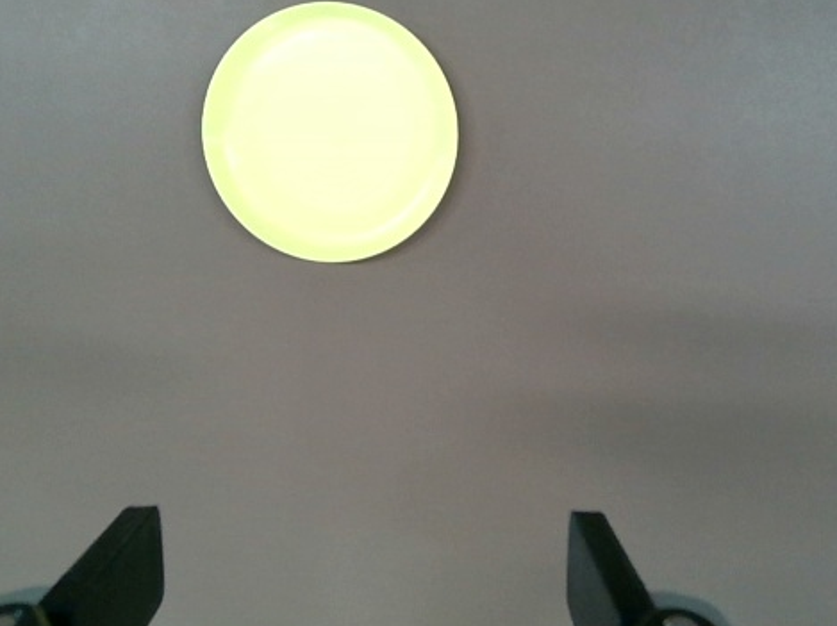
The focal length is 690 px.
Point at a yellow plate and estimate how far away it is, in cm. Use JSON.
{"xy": [329, 106], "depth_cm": 50.4}
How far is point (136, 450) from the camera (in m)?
0.570
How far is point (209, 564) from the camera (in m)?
0.590
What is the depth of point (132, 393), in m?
0.560
